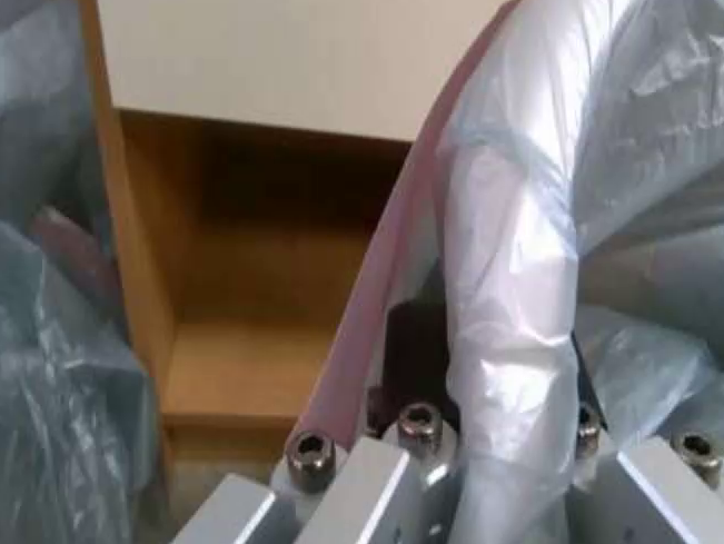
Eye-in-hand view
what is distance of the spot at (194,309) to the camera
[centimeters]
approximately 48.7 cm
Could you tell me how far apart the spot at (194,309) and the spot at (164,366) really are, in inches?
approximately 2.6 in
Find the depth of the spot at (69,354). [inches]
approximately 14.2 in
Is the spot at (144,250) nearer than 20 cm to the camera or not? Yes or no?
no
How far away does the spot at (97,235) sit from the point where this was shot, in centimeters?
approximately 49.3 cm
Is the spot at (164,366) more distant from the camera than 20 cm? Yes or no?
yes
